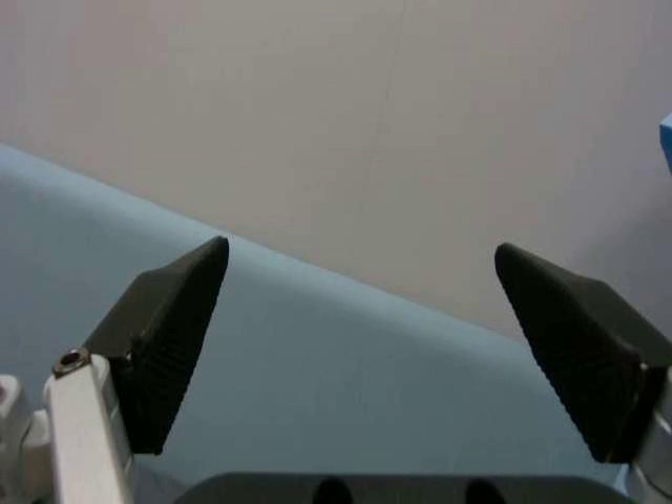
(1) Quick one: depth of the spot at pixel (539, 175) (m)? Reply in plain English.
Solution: In this image, the depth of the spot at pixel (539, 175) is roughly 0.761 m.
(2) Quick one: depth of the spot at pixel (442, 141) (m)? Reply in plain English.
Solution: In this image, the depth of the spot at pixel (442, 141) is roughly 0.763 m.
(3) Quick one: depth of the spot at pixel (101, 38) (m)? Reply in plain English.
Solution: In this image, the depth of the spot at pixel (101, 38) is roughly 0.737 m.
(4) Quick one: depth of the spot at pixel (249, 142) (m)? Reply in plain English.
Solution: In this image, the depth of the spot at pixel (249, 142) is roughly 0.762 m.
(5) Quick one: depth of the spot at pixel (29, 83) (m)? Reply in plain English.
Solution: In this image, the depth of the spot at pixel (29, 83) is roughly 0.737 m.
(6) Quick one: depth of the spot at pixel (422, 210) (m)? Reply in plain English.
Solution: In this image, the depth of the spot at pixel (422, 210) is roughly 0.780 m.
